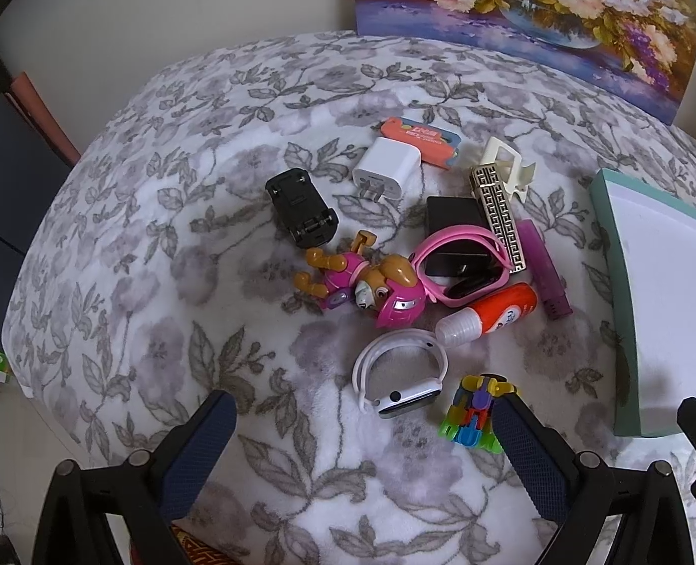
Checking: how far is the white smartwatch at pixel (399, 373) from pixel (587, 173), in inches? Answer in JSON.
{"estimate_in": 10.8}
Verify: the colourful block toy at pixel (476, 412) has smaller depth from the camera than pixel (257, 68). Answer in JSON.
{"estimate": true}
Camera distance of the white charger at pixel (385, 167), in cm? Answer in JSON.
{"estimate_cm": 22.1}
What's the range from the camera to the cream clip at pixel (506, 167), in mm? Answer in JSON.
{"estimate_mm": 213}
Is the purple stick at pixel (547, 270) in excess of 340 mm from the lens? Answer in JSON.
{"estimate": false}
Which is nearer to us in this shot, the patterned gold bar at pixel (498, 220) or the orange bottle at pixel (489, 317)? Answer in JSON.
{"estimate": "orange bottle"}
